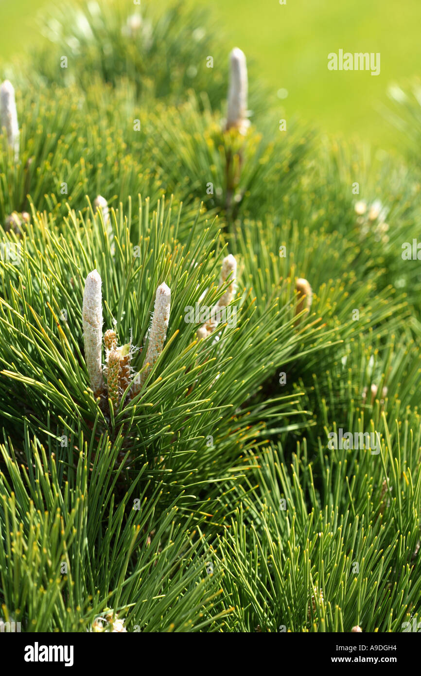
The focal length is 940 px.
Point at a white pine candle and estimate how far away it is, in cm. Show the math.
Position in the image: (93, 329)
Edges: (91, 272), (95, 395)
Size in pixels = √((95 - 91)² + (395 - 272)²) = 123 px
True size ≈ 6.2 cm
Distance = focal length × true size / size in pixels = 940 × 6.2 / 123 = 47.4 cm
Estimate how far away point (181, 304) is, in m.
0.511
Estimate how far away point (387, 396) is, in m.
0.628
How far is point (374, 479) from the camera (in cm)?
56.4
